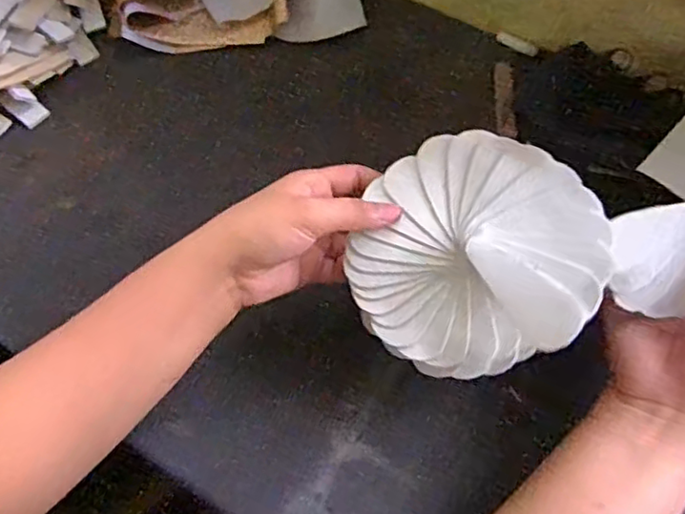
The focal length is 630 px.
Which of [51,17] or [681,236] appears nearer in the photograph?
[681,236]

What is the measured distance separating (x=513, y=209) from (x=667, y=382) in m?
0.129

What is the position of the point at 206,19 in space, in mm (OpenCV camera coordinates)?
(-124, -216, 549)

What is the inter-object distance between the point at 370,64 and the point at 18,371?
0.376 m

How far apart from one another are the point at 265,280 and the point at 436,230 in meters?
0.104

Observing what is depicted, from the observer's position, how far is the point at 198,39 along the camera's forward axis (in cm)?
53.7

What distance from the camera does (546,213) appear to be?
354 mm

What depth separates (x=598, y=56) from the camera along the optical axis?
53.8 centimetres

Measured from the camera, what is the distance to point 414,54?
55.6cm

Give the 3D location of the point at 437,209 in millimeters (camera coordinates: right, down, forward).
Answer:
(54, -29, 376)

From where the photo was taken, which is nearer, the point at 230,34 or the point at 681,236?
the point at 681,236

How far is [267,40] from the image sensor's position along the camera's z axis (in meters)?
0.542

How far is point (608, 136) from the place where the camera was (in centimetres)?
52.4

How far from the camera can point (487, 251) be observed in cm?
35.2

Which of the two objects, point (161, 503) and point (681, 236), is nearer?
point (681, 236)

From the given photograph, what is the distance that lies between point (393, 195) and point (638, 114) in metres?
0.262

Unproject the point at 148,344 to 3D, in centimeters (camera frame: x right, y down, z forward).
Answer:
(-10.9, 4.8, 34.4)

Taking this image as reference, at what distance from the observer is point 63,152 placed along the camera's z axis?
48.3cm

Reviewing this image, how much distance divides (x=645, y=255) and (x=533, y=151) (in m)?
0.081

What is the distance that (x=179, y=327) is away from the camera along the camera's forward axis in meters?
0.352

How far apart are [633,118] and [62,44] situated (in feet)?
1.583
